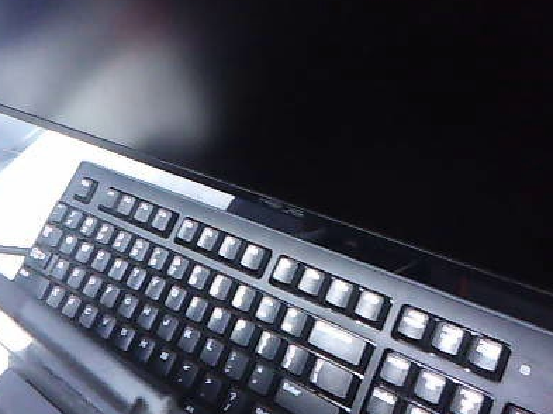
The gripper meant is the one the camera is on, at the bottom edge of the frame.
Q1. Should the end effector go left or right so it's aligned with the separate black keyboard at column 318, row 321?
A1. Right

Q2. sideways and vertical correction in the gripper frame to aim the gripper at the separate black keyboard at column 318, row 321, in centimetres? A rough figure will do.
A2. Right: 7 centimetres / down: 20 centimetres

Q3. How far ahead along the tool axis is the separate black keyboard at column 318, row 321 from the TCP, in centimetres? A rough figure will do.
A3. Approx. 21 centimetres

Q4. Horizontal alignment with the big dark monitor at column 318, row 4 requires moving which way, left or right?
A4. Right

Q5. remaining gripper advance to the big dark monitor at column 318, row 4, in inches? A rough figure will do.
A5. Approx. 6 inches

